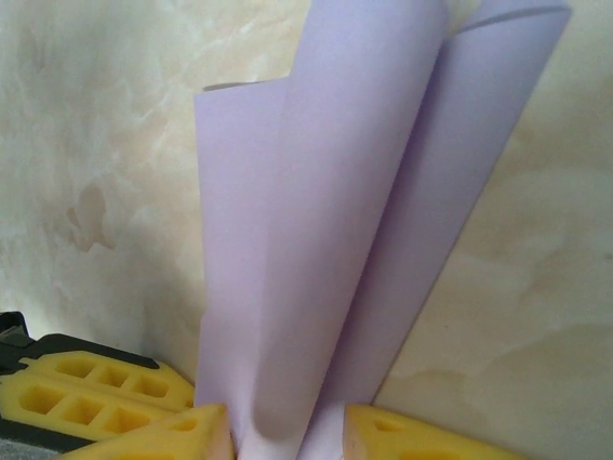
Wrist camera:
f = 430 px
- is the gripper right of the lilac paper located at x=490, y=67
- No.
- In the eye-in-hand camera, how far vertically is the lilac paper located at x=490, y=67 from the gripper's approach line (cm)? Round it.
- Up 7cm.
